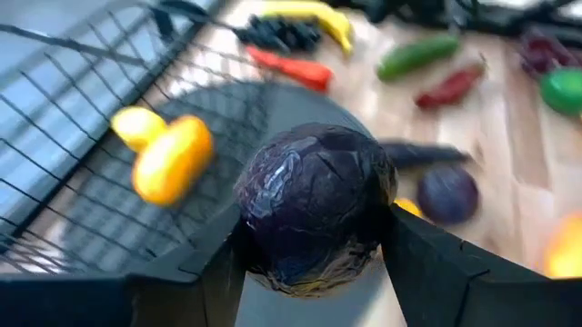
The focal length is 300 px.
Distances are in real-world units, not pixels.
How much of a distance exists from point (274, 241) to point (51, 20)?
2.703 meters

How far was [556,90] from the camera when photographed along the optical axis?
15.29 inches

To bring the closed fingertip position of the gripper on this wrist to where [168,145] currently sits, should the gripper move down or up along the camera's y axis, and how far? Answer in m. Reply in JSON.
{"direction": "up", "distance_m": 0.041}

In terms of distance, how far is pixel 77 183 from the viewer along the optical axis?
346 millimetres

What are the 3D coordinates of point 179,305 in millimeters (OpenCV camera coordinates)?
(-20, 24, 51)

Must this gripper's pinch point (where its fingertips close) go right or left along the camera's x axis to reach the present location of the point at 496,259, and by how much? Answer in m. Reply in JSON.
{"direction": "right", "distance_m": 0.036}

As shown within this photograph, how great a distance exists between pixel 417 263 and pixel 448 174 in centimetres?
24.9

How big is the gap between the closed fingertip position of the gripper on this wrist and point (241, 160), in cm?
26.3

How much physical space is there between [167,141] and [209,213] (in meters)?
0.090

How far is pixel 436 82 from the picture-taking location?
0.442 meters

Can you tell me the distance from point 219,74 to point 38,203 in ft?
0.909

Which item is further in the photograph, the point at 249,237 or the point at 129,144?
the point at 129,144

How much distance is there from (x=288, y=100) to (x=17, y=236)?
0.348m

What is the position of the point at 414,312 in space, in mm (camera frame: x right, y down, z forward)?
(34, 41, 81)

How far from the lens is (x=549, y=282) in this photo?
4.4cm

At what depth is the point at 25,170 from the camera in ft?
1.133

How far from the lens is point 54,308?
1.35 inches

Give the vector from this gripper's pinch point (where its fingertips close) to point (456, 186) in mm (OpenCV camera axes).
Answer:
(150, 1, 177)

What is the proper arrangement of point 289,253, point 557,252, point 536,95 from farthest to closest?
point 536,95 > point 557,252 > point 289,253

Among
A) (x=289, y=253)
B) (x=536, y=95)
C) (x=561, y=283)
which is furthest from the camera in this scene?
(x=536, y=95)

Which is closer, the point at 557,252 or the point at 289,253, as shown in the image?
the point at 289,253

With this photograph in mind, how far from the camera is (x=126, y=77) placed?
1.496ft

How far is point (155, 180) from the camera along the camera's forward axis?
0.298 m

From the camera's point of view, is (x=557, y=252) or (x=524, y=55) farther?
(x=524, y=55)

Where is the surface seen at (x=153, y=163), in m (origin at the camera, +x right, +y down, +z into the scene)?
(-0.144, -0.003, 0.302)

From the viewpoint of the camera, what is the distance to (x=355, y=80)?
1.457 feet

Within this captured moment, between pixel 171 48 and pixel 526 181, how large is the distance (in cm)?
53.1
